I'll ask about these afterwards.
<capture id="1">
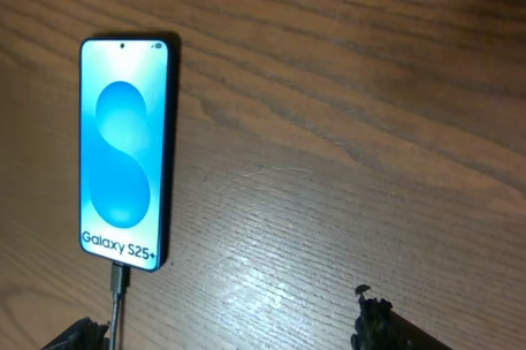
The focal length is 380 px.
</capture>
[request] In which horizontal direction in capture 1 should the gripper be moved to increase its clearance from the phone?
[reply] right
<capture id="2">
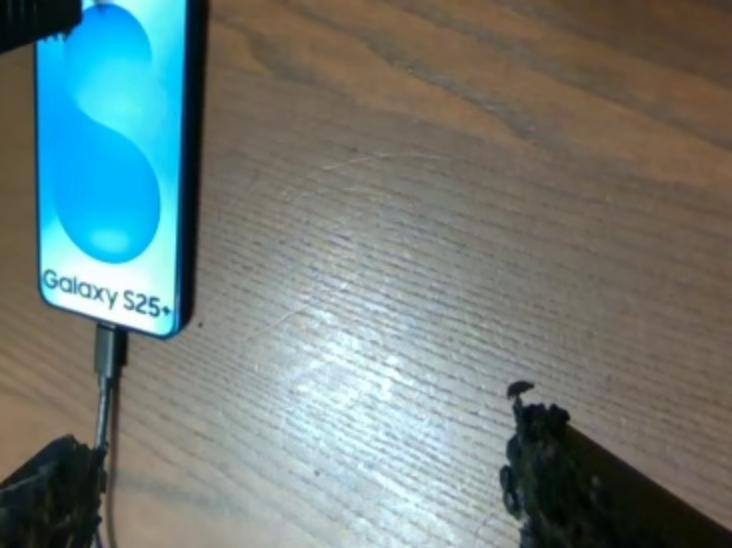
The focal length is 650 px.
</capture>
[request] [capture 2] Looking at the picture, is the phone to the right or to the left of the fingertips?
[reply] left
